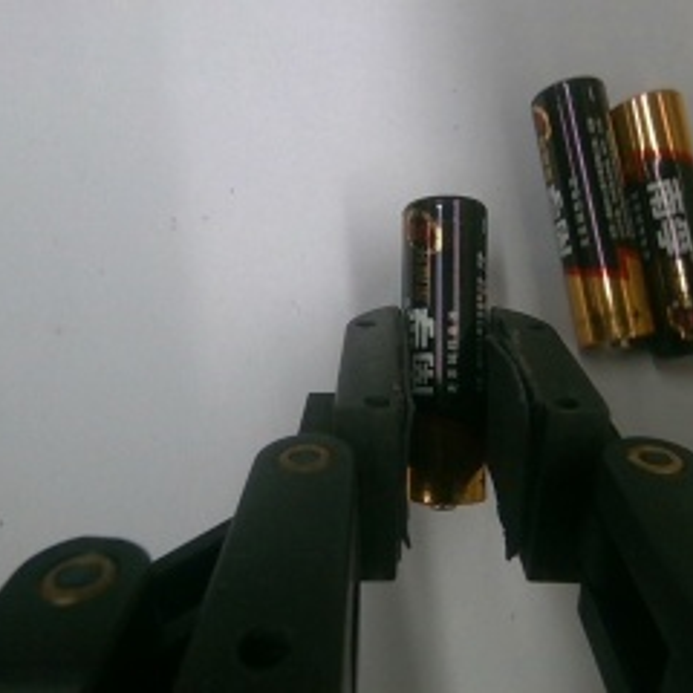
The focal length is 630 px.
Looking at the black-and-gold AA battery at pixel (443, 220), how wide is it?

1.1 centimetres.

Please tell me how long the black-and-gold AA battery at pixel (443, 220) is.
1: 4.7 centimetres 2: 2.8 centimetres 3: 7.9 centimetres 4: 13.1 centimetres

1

